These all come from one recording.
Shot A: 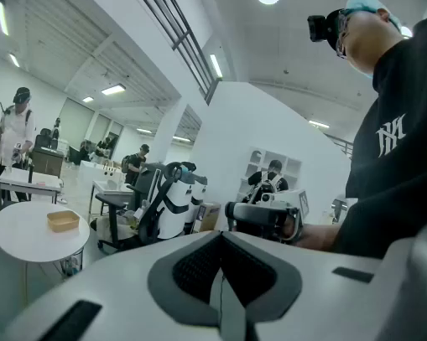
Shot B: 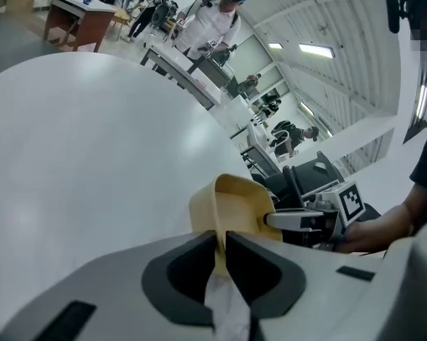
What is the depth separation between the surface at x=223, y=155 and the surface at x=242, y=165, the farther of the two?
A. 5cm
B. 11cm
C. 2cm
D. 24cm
A
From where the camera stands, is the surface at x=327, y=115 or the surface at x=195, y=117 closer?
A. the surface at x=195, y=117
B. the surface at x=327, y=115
A
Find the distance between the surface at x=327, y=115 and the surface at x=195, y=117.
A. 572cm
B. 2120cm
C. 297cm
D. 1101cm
A
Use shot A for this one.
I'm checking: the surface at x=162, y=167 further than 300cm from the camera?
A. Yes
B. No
B
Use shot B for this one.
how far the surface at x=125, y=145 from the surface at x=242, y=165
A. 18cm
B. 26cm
B
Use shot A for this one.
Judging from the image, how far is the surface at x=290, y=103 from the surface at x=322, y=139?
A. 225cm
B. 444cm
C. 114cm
B
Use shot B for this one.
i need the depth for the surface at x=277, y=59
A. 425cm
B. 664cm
A
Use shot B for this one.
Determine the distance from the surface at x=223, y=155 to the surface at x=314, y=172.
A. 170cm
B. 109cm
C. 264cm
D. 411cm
B
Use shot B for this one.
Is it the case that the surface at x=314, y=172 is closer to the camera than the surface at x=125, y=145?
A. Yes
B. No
B
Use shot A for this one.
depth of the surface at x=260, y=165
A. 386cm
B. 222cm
B
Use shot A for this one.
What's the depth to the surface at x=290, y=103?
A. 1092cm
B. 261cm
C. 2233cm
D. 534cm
D
